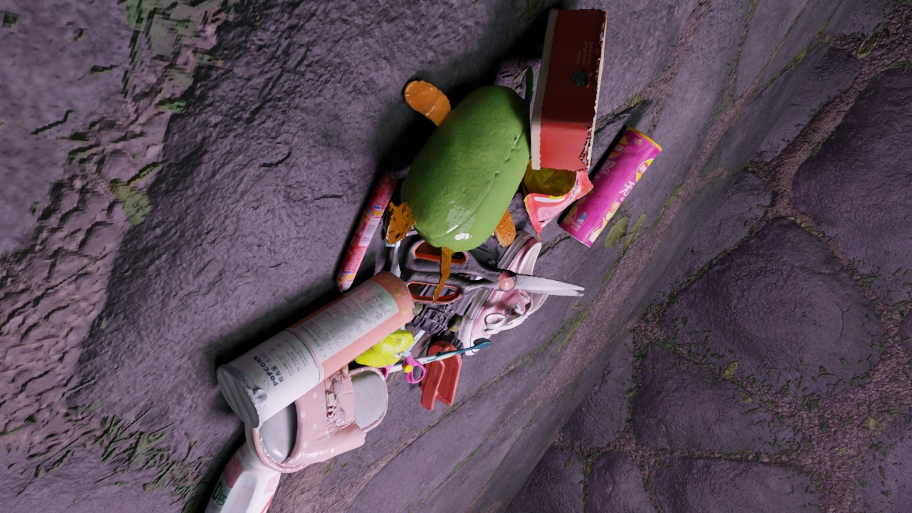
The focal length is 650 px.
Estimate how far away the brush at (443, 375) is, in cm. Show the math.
Edges: (447, 341), (432, 410)
True size across the line of sight ≈ 11.5 cm
Apparent size = √((447 - 432)² + (410 - 341)²) = 71 px
Distance = focal length · true size / apparent size = 650 · 11.5 / 71 = 105.3 cm
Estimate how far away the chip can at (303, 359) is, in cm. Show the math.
Edges: (226, 403), (405, 284)
True size across the line of sight ≈ 22.8 cm
Apparent size = √((405 - 226)² + (403 - 284)²) = 215 px
Distance = focal length · true size / apparent size = 650 · 22.8 / 215 = 68.9 cm
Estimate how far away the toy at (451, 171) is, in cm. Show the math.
Edges: (530, 68), (436, 301)
True size across the line of sight ≈ 25.5 cm
Apparent size = √((530 - 436)² + (301 - 68)²) = 251 px
Distance = focal length · true size / apparent size = 650 · 25.5 / 251 = 66.0 cm
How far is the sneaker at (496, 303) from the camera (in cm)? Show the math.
Edges: (534, 236), (460, 347)
True size across the line of sight ≈ 21.6 cm
Apparent size = √((534 - 460)² + (347 - 236)²) = 133 px
Distance = focal length · true size / apparent size = 650 · 21.6 / 133 = 105.6 cm
